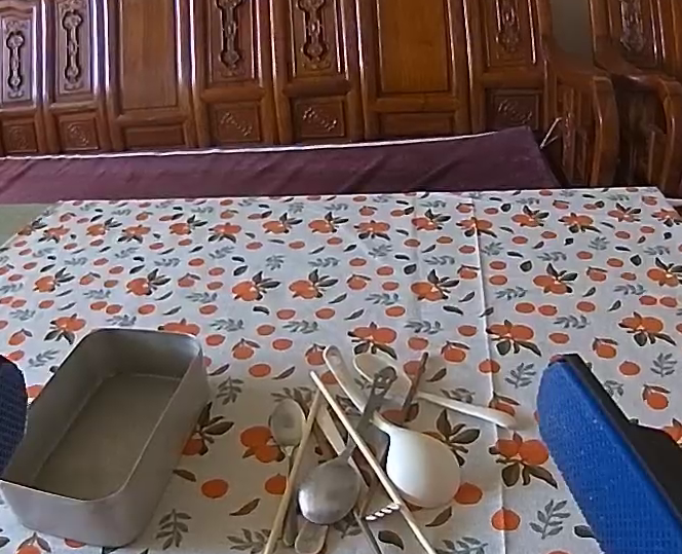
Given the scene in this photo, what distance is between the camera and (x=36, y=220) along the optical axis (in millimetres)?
966

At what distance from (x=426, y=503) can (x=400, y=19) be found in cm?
129.1

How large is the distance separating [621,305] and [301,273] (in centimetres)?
37.4

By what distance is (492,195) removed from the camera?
91.7cm

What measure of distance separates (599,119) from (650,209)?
0.184 m

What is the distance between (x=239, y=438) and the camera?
518 mm

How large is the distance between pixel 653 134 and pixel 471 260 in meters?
0.551

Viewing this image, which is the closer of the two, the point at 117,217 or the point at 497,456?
the point at 497,456

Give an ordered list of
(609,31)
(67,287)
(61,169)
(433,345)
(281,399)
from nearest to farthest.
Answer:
1. (281,399)
2. (433,345)
3. (67,287)
4. (609,31)
5. (61,169)

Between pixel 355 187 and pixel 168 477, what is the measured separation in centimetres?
88.5

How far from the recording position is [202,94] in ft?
5.207

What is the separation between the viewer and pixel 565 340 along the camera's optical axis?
0.596m

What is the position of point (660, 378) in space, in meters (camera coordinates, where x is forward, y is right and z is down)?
(0.527, 0.294, 0.101)

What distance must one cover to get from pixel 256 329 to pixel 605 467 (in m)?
0.581

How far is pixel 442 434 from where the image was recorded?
50.8 cm

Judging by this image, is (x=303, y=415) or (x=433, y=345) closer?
(x=303, y=415)

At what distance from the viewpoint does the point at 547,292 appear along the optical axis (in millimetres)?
676

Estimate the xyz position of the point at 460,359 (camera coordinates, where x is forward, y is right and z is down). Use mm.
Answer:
(594, 114, 79)

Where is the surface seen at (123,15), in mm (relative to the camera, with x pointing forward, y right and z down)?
(1563, -596, -711)

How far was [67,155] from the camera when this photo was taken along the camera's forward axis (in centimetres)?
165.3

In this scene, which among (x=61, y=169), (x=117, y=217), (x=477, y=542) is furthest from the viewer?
(x=61, y=169)

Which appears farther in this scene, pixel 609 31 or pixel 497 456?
pixel 609 31

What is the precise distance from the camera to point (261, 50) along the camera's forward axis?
1.532m
